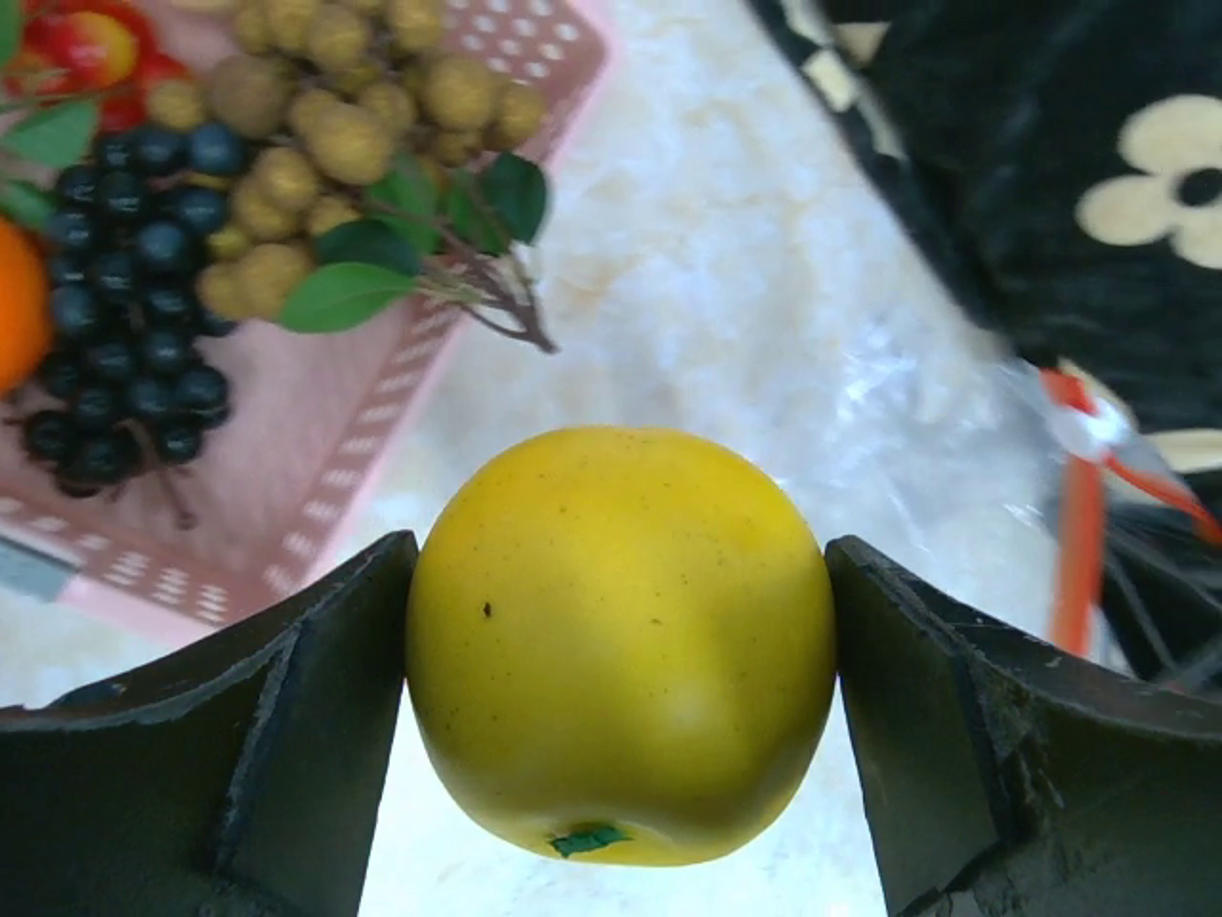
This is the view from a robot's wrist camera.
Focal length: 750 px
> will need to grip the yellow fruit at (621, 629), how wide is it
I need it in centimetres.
Close to 7 centimetres.
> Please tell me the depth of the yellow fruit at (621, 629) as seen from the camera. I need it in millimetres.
The yellow fruit at (621, 629) sits about 104 millimetres away.
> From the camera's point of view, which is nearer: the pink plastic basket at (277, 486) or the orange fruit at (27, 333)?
The orange fruit, it seems.
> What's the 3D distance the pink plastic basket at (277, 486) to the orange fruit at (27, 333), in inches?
The distance is about 4 inches.
